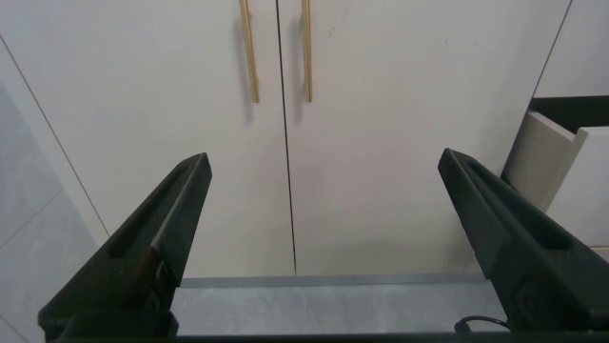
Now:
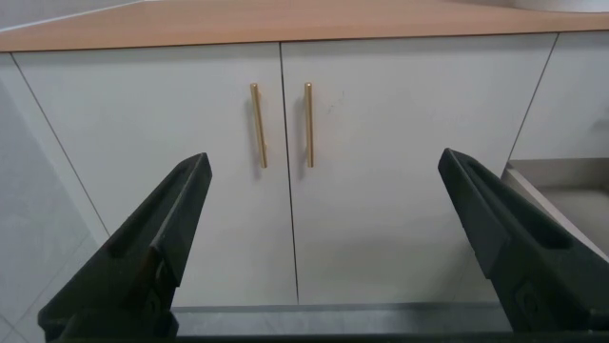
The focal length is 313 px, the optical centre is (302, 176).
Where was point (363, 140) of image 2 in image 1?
[368, 72]
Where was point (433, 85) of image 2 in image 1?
[449, 0]
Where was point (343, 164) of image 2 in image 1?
[346, 102]
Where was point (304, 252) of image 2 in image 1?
[301, 212]
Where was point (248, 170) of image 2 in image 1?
[239, 109]
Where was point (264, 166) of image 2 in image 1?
[256, 101]
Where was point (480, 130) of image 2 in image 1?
[501, 59]
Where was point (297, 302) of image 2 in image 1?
[295, 273]
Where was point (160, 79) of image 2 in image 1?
out of view
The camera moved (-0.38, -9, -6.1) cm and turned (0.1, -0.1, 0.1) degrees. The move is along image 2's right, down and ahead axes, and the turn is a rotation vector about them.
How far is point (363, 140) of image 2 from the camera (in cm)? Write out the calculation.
In image 1: (368, 72)
Lens distortion: small
Without the rotation = (368, 72) rotated by (-0.1, 0.1, -0.1) degrees = (368, 72)
Shift in y = 72 - 140 = -68 px
Pixels from centre = 72 - 176 = -104 px
Depth = (focal length * move down - pixels from centre * move ahead) / shift = (313 * (-9) - (-104) * (-6.1)) / (-68) = (-2817 - 634.4) / (-68) = -3451.4 / (-68) = 50.8 cm
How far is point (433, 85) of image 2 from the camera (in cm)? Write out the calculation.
In image 1: (449, 0)
Lens distortion: small
Without the rotation = (449, 0) rotated by (-0.1, 0.1, -0.1) degrees = (449, 0)
Shift in y = 0 - 85 = -85 px
Pixels from centre = 0 - 176 = -176 px
Depth = (focal length * move down - pixels from centre * move ahead) / shift = (313 * (-9) - (-176) * (-6.1)) / (-85) = (-2817 - 1073.6) / (-85) = -3890.6 / (-85) = 45.8 cm
